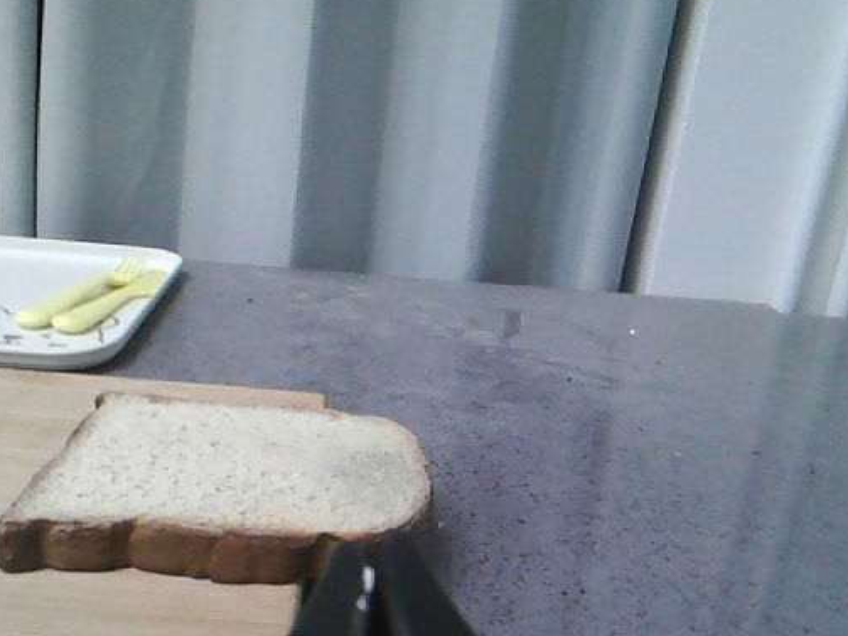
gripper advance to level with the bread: 15.6 centimetres
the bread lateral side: left
